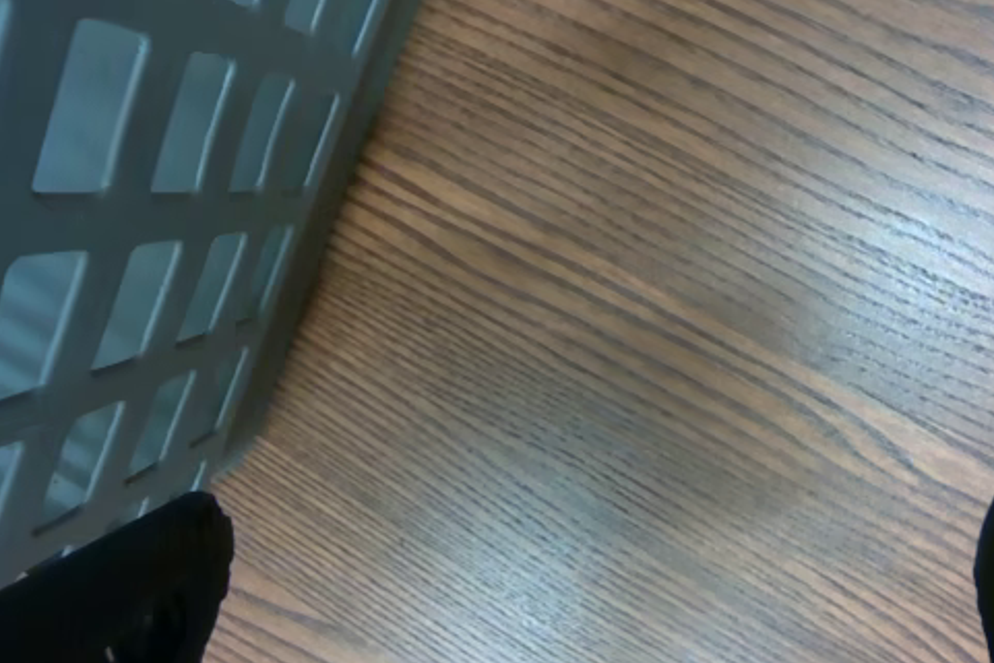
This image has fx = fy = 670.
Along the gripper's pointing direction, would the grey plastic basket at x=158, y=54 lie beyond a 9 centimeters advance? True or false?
False.
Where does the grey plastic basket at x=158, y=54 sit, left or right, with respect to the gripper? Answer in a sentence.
Measured against the claw, the grey plastic basket at x=158, y=54 lies left.
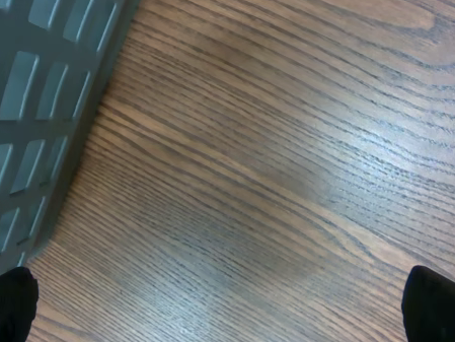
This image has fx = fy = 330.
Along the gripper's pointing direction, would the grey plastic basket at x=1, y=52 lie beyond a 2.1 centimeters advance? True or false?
True.
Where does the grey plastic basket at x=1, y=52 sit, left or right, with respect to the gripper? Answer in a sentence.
Measured against the claw, the grey plastic basket at x=1, y=52 lies left.
